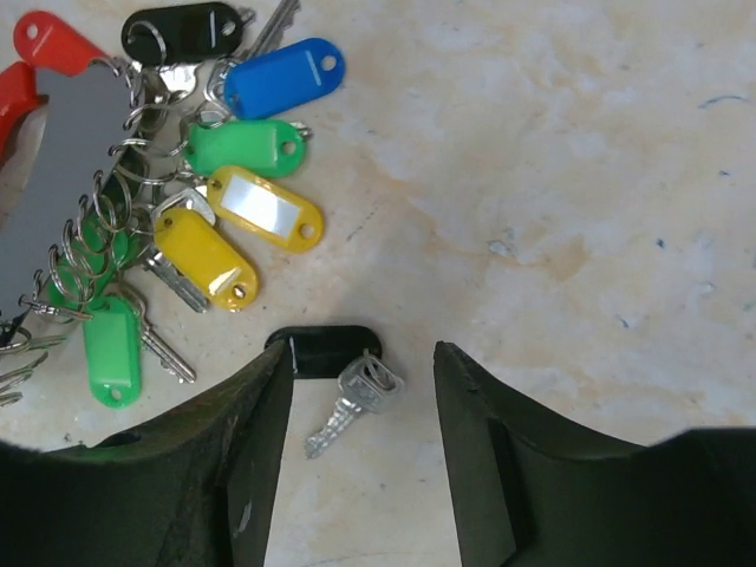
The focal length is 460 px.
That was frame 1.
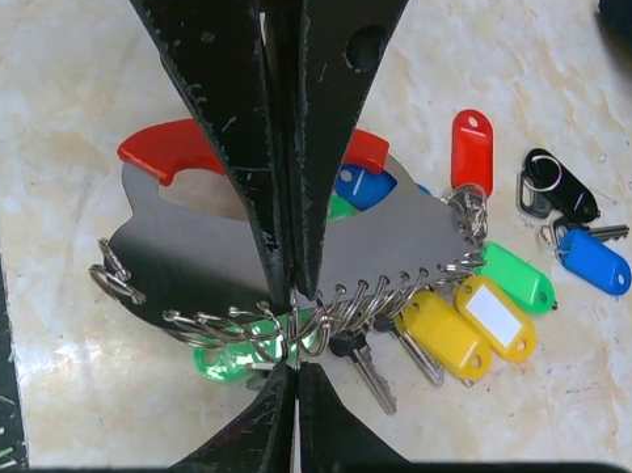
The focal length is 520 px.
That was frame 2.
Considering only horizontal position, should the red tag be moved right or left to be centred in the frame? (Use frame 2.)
left
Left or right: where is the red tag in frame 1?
left
